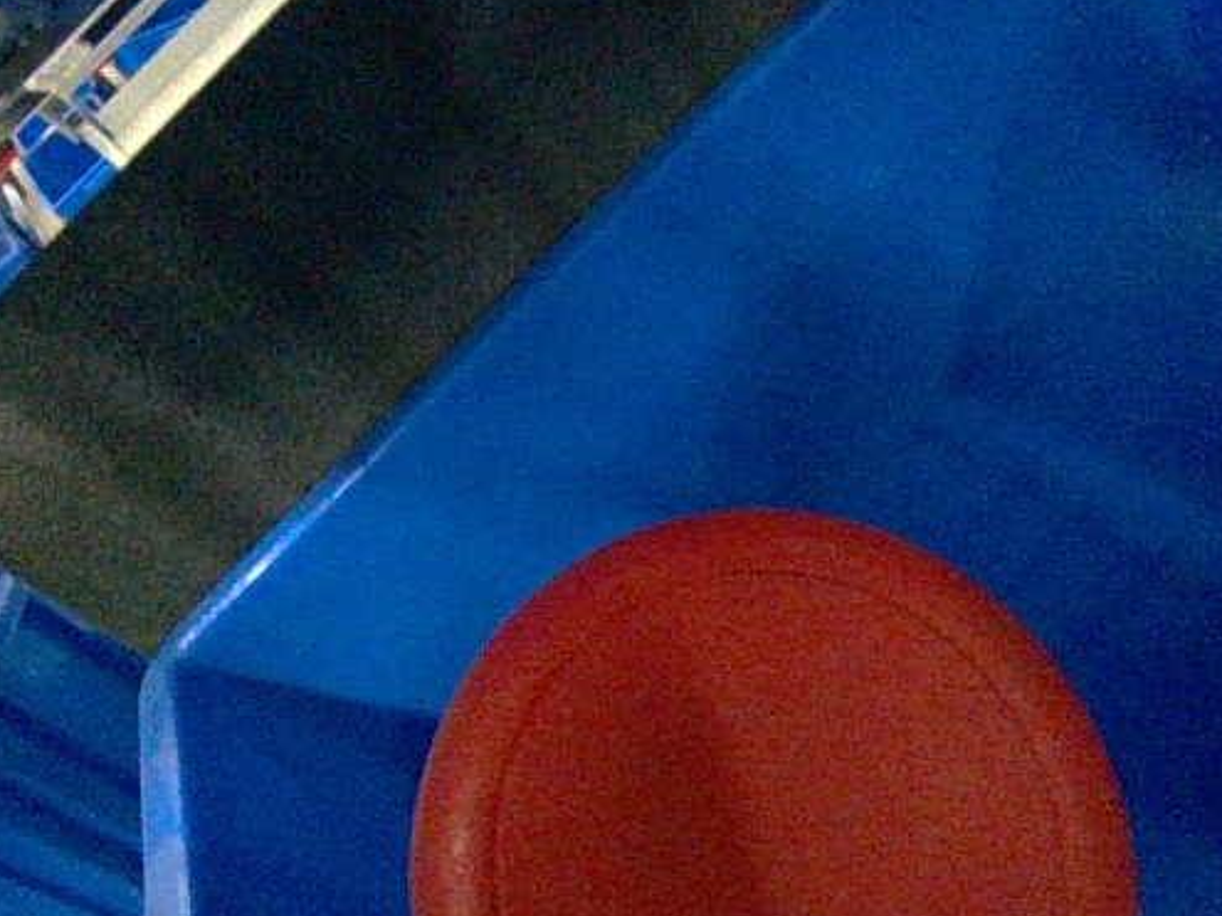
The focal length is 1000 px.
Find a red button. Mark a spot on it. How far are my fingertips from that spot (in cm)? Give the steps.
Where the fingertips would meet: at (723, 729), depth ≈ 10.0 cm
Red button: at (773, 791), depth ≈ 6.4 cm
Ahead = object depth - fingertip depth = 6.4 - 10.0 = -3.6 cm
Right of the fingertips ≈ 0.0 cm
Down from the fingertips ≈ -0.4 cm
Distance = √(ahead² + right² + down²) = √((-3.6)² + 0.0² + (-0.4)²) = 3.6 cm
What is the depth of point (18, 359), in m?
0.304
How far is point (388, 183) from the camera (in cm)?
32.4
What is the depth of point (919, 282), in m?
0.376
